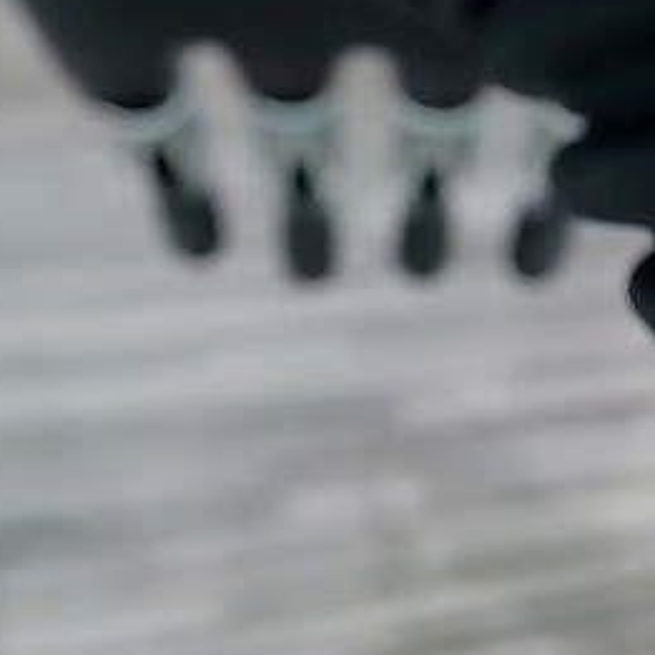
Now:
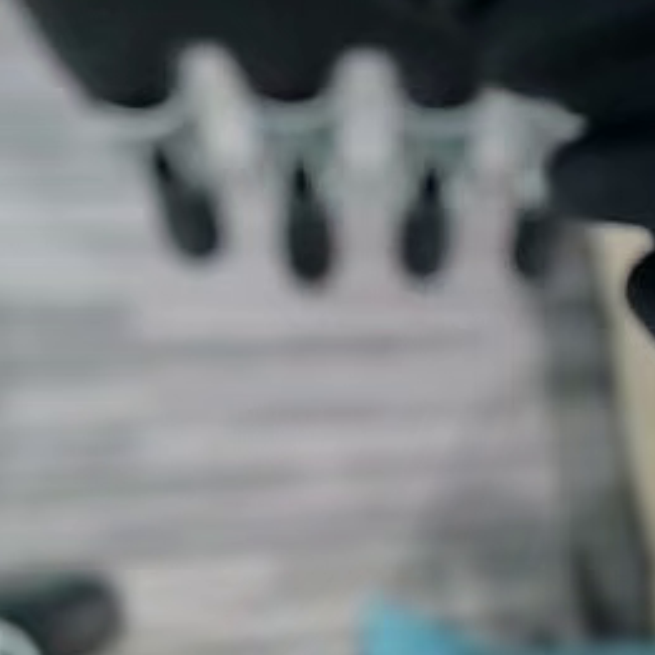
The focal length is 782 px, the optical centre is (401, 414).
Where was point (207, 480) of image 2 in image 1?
[482, 566]
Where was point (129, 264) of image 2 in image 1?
[378, 353]
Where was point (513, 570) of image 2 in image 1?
out of view
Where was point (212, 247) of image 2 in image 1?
on the gripper
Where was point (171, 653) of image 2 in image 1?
out of view
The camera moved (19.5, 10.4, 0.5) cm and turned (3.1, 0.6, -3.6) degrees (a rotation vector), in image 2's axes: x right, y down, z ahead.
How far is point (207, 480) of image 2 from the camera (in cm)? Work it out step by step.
In image 1: (482, 566)
Lens distortion: small
Without the rotation = (482, 566) rotated by (-3.1, -0.6, 3.6) degrees = (464, 615)
Shift in x = 464 − 207 = 257 px
Pixels from centre = 464 − 401 = 63 px
Depth = (focal length × move right − pixels from centre × move ahead) / shift = (782 × 19.5 − 63 × 0.5) / 257 = (15249 − 31.5) / 257 = 15217.5 / 257 = 59.2 cm
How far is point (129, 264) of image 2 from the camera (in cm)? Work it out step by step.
In image 1: (378, 353)
Lens distortion: small
Without the rotation = (378, 353) rotated by (-3.1, -0.6, 3.6) degrees = (372, 394)
Shift in x = 372 − 129 = 243 px
Pixels from centre = 372 − 401 = -29 px
Depth = (focal length × move right − pixels from centre × move ahead) / shift = (782 × 19.5 − (-29) × 0.5) / 243 = (15249 − (-14.5)) / 243 = 15263.5 / 243 = 62.8 cm
